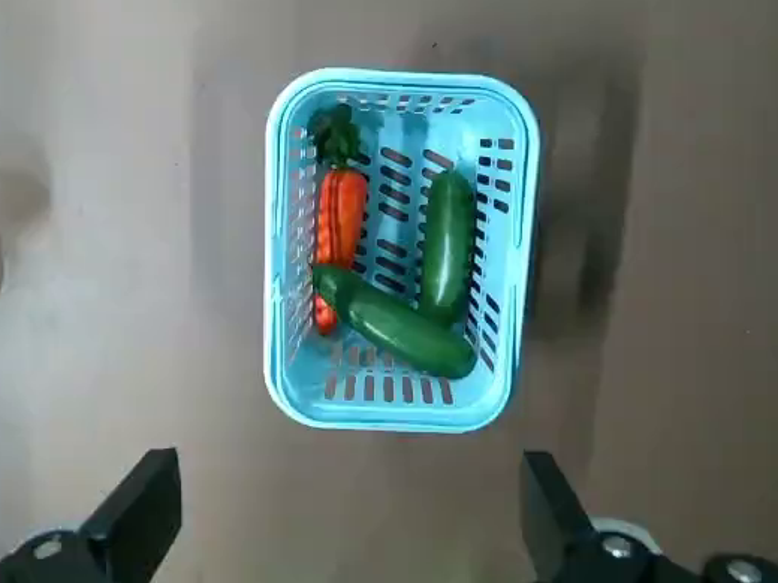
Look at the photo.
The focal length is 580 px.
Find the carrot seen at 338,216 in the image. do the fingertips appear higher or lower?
Lower
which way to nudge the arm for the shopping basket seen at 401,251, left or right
right
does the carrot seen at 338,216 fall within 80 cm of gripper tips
Yes
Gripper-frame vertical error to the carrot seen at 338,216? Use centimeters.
up: 4.5
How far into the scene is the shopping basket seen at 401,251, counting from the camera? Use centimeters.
58.4
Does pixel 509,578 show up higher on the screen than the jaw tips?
No
